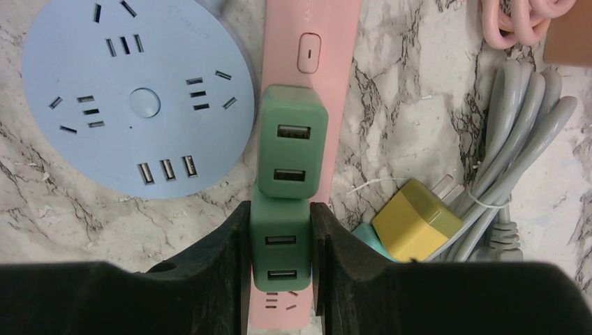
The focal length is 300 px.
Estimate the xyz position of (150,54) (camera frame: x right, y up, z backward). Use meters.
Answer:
(-0.068, 0.053, -0.139)

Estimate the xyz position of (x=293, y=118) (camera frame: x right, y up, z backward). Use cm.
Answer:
(-0.2, 1.9, -11.2)

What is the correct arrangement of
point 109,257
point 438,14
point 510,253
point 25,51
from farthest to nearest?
point 109,257, point 510,253, point 438,14, point 25,51

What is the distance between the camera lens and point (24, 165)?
0.184 meters

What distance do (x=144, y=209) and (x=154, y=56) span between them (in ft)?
0.356

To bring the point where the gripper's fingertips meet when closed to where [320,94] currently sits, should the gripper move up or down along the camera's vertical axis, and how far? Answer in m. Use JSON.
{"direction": "up", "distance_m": 0.057}

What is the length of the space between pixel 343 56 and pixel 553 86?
113 mm

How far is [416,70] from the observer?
182 mm

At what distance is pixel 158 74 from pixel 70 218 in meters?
0.130

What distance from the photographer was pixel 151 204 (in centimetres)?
20.2

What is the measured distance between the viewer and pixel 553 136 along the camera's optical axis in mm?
152

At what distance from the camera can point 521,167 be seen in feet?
0.542

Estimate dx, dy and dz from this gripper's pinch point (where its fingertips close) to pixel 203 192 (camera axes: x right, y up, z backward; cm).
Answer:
(-5.6, 0.3, -5.3)

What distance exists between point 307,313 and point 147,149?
156mm

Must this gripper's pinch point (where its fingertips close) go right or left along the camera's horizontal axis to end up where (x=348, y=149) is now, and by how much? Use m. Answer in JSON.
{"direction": "right", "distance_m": 0.040}

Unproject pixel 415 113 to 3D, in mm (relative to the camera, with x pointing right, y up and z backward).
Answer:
(75, 36, -193)

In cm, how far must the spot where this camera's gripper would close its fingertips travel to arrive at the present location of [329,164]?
3.9

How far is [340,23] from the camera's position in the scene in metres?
0.142

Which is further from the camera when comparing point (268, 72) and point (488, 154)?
point (488, 154)

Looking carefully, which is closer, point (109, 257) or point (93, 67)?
point (93, 67)

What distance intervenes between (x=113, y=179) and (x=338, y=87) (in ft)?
0.425

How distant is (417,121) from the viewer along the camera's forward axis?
0.195 meters

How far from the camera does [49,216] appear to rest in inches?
7.83

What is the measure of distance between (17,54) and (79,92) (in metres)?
0.054

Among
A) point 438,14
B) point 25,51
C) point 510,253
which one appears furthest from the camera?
point 510,253

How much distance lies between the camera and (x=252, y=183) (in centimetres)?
20.2
